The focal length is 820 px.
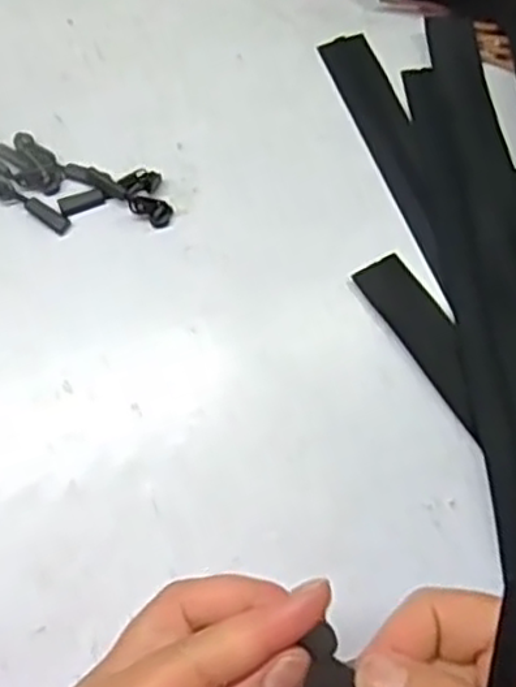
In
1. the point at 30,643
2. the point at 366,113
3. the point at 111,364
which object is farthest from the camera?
the point at 366,113

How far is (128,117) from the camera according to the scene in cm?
45.2

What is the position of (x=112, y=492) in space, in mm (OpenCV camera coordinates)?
(-67, 68, 386)

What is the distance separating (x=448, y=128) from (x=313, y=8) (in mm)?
112

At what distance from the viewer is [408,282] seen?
430 millimetres

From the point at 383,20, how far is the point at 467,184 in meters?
0.12

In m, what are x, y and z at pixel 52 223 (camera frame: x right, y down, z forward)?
(-0.107, -0.063, 0.423)

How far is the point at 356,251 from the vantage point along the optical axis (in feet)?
1.42

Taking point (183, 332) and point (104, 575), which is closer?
point (104, 575)

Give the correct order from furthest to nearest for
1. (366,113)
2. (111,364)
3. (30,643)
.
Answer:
1. (366,113)
2. (111,364)
3. (30,643)

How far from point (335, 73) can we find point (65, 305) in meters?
0.21

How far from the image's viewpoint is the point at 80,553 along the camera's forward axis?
1.233ft

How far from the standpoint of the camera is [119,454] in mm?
392

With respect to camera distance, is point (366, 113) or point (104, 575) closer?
point (104, 575)

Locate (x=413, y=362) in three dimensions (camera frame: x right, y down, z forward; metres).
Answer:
(0.077, 0.009, 0.414)

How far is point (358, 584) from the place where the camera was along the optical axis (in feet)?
1.26

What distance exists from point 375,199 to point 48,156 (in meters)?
0.18

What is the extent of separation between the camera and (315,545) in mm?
389

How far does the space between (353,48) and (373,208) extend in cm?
10.6

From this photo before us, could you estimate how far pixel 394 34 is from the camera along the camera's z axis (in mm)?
474

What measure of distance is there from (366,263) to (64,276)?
0.513 ft

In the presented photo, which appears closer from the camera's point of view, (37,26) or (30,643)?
(30,643)

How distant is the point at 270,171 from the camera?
44.6cm
